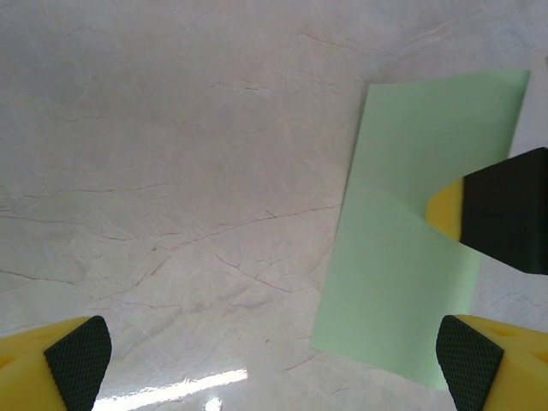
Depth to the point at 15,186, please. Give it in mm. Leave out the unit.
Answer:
139
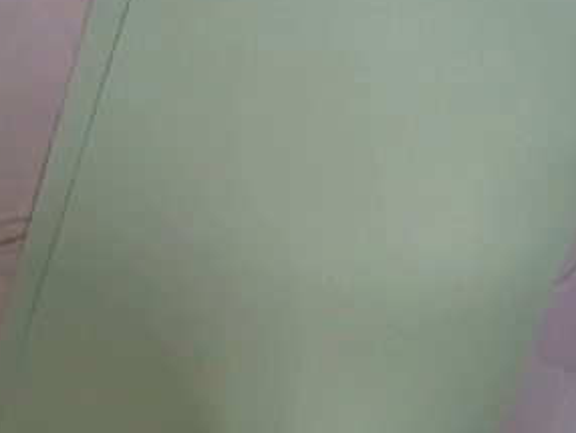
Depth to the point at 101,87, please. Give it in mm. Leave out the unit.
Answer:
65
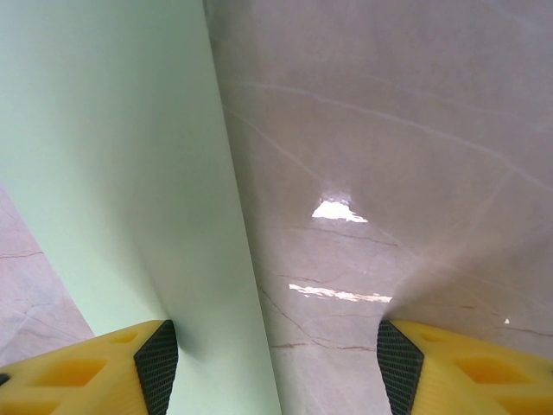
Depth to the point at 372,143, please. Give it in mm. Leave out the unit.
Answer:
64
